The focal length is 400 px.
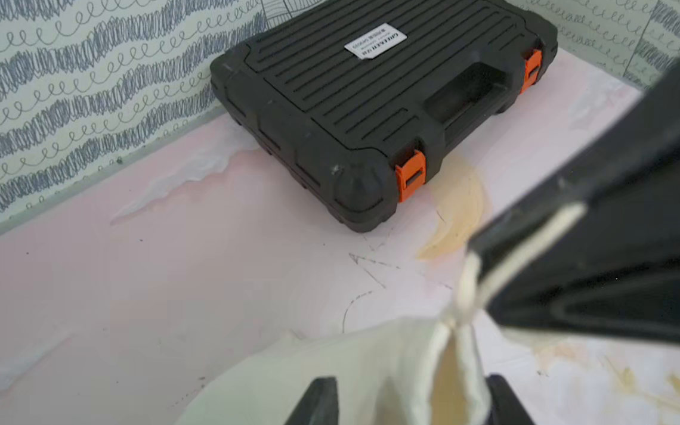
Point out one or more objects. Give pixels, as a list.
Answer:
- soil bag (277, 410)

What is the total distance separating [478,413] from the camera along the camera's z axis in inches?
3.19

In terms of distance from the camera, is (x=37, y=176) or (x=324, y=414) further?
(x=37, y=176)

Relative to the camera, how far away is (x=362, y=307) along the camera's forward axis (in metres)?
0.39

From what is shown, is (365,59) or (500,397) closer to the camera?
(500,397)

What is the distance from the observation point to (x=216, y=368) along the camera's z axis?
1.249ft

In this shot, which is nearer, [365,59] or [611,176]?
[611,176]

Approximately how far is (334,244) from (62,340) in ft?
0.81

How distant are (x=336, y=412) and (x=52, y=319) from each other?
0.42 m

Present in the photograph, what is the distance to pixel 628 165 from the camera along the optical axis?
0.05 metres

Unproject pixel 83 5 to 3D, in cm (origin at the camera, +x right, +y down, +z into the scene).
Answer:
(-24.5, -19.1, 42.2)

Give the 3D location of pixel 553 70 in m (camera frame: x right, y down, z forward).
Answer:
(0.313, -0.194, 0.528)

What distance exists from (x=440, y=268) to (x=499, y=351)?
0.292 feet

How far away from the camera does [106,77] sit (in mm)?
478

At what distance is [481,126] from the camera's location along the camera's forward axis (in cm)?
48.7

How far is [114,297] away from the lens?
16.98 inches

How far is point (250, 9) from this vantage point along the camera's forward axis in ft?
1.71
